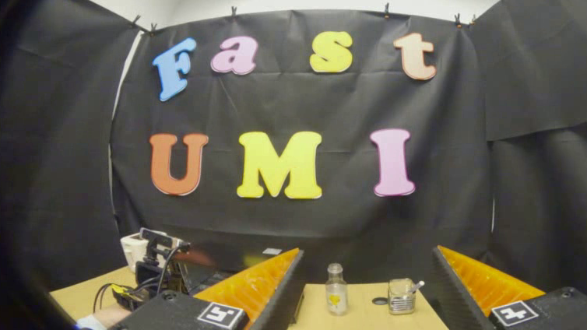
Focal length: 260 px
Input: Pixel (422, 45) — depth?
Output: ~38.7 in.
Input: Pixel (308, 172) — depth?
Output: ~41.7 in.
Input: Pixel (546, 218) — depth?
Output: ~20.0 in.
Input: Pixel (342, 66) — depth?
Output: ~41.6 in.
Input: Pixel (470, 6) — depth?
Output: ~37.0 in.
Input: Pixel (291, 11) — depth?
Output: ~42.6 in.
